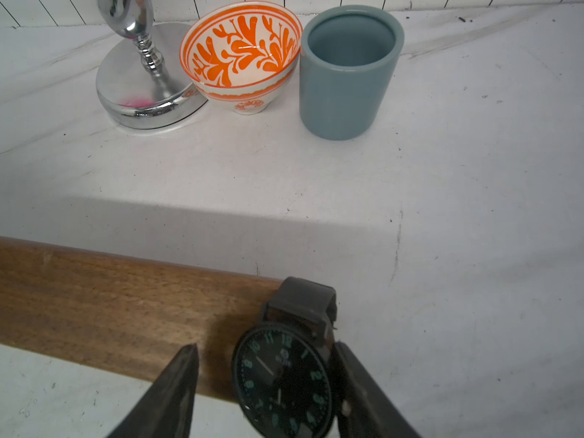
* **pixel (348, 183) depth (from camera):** 23.0 centimeters
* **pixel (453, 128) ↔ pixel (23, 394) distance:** 41.4 centimeters
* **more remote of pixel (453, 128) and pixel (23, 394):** Pixel (453, 128)
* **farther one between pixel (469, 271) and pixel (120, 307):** Pixel (469, 271)
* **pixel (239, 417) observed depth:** 15.7 centimeters
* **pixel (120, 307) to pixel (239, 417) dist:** 10.7 centimeters
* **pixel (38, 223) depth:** 21.0 centimeters
